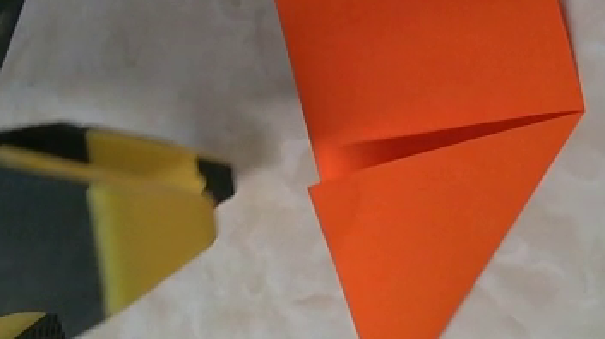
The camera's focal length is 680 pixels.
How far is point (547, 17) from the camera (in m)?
0.22
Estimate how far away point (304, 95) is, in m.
0.25
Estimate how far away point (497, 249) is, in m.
0.23
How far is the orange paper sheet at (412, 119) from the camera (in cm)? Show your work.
Actual size ≈ 9.6 cm
Opposite edges: (312, 145), (576, 77)
Size in the image = sqrt((576 - 312)^2 + (145 - 77)^2) = 273 px
Depth = focal length * actual size / size in the image = 680 * 9.6 / 273 = 23.9 cm
